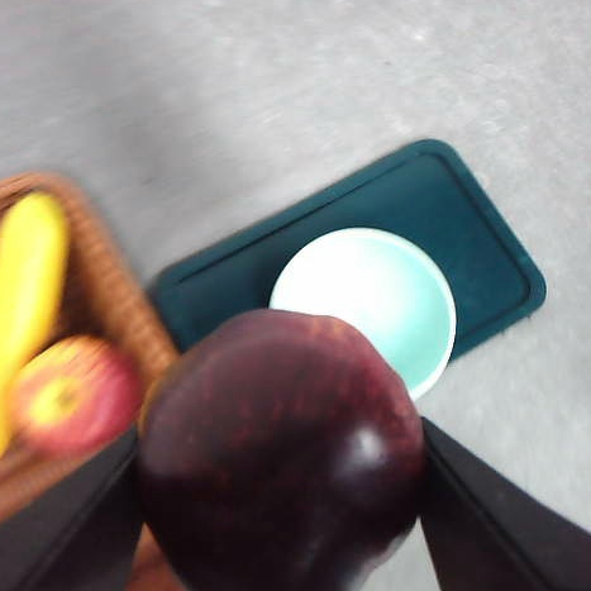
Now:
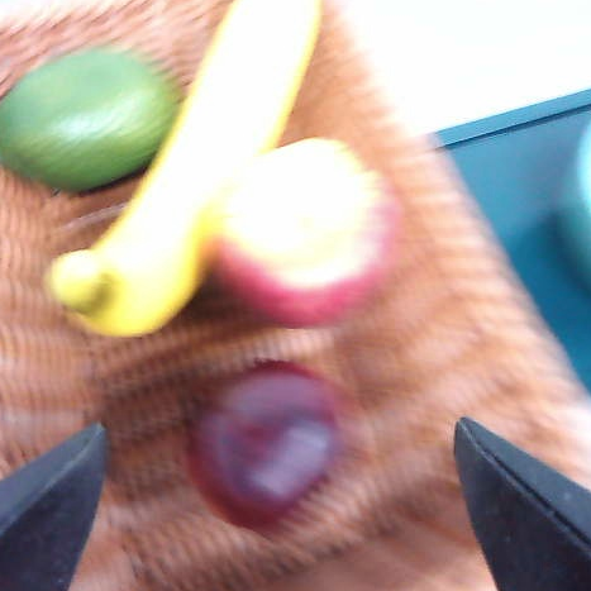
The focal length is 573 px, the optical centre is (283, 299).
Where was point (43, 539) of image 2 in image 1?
on the gripper
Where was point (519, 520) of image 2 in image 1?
on the gripper
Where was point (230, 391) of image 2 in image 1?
hidden
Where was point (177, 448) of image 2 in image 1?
hidden
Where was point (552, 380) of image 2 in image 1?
hidden
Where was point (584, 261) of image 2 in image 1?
hidden
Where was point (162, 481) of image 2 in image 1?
hidden
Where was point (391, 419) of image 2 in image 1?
hidden
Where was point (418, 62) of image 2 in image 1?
[177, 195]
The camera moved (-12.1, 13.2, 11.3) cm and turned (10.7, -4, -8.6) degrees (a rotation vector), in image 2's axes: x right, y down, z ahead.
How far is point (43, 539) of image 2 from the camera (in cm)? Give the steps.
Match in image 1: it moves with the camera, so can't triangulate
Depth ≈ 9.6 cm
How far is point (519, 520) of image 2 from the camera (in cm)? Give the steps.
Match in image 1: it moves with the camera, so can't triangulate
Depth ≈ 9.4 cm
